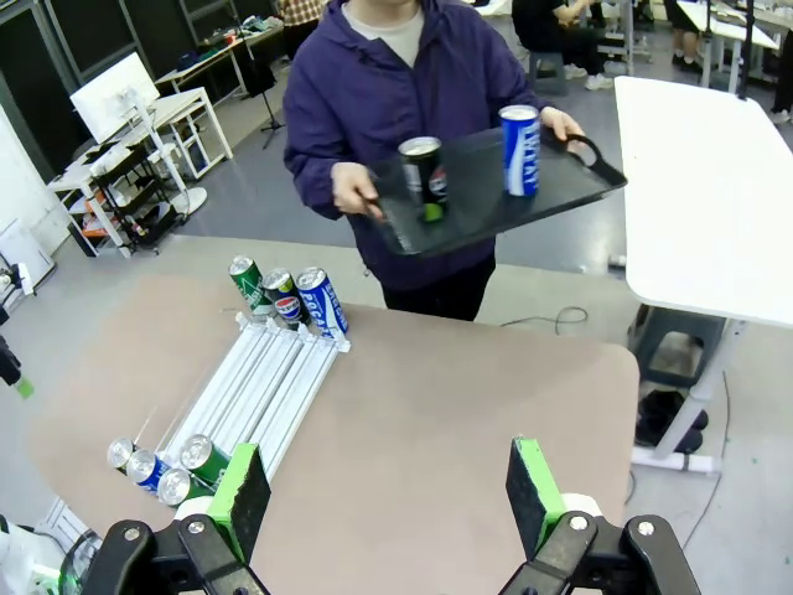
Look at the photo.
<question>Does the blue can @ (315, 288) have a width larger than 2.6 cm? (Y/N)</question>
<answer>Y</answer>
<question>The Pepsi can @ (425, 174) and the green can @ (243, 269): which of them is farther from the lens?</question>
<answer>green can</answer>
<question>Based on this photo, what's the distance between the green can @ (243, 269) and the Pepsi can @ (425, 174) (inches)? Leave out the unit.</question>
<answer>14.7</answer>
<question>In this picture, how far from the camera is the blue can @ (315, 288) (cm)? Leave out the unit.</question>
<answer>69.6</answer>
